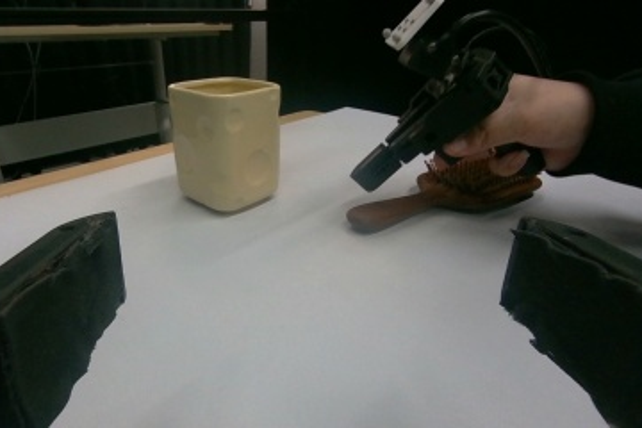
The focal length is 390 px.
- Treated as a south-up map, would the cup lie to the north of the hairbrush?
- No
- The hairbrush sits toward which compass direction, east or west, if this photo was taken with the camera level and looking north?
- East
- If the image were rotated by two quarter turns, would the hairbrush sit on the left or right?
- Left
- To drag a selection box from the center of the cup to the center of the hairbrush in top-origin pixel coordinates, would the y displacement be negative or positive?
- Positive
